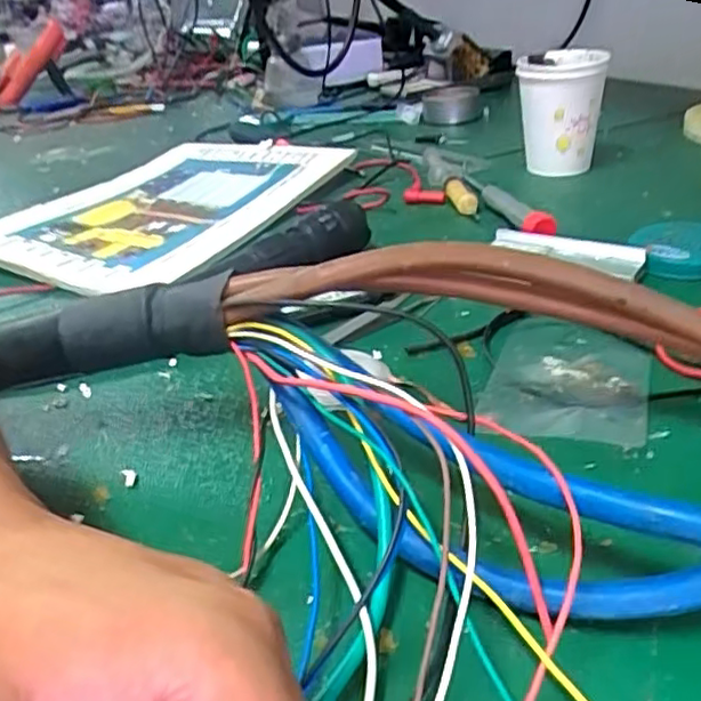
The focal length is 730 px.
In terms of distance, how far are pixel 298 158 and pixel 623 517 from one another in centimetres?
53.6

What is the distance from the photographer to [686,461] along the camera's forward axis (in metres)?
0.299

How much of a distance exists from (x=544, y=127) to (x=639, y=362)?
0.326 m

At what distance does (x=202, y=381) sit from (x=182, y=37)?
1507mm

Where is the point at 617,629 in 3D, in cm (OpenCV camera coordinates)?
(8.4, 8.8, 23.1)

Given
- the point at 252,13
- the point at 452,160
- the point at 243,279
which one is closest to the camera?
the point at 243,279

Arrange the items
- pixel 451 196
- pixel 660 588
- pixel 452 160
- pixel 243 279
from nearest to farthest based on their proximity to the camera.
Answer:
pixel 660 588 → pixel 243 279 → pixel 451 196 → pixel 452 160

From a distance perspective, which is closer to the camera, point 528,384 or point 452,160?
point 528,384

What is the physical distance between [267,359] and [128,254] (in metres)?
0.297

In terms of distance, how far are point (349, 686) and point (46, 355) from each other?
19.0cm

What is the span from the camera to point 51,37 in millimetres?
1318

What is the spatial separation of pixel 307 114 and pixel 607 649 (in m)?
0.824

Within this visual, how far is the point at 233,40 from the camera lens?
143.0cm

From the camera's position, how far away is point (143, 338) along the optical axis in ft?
0.985

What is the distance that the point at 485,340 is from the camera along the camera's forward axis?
1.295ft

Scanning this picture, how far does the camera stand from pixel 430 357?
0.385 meters

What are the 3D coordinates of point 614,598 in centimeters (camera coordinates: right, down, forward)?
(8.0, 7.5, 22.1)

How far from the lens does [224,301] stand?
0.950 feet

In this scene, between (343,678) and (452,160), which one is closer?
(343,678)

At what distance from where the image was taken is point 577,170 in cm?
64.6

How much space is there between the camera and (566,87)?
60.0cm

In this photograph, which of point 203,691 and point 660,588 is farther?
point 660,588

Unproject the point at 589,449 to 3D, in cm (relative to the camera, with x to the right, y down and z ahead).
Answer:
(9.6, 4.0, 29.6)
